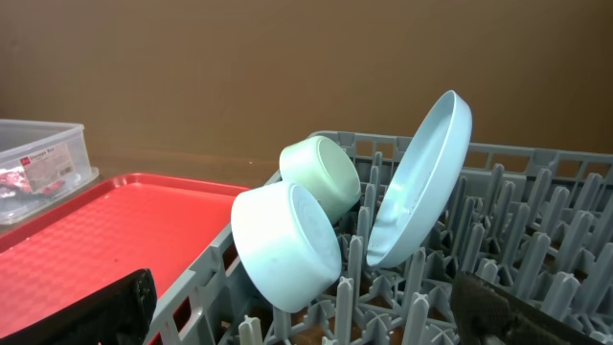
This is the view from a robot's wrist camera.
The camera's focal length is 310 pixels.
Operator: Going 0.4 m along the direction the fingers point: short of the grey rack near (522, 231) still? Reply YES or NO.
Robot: NO
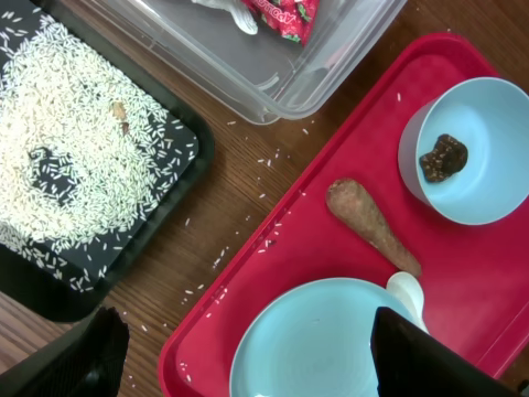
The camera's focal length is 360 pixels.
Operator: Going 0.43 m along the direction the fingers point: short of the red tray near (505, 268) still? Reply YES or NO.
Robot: NO
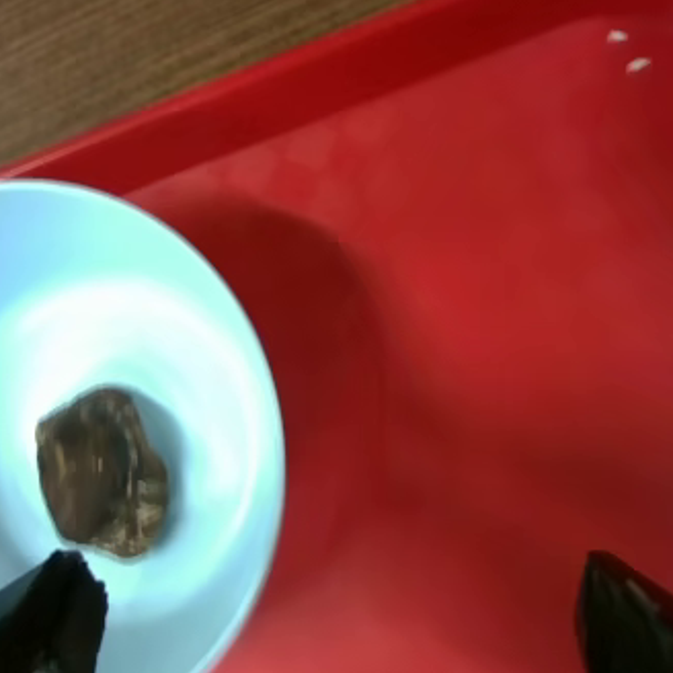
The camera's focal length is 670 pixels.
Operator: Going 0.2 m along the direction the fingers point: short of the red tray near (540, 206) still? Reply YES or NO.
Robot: NO
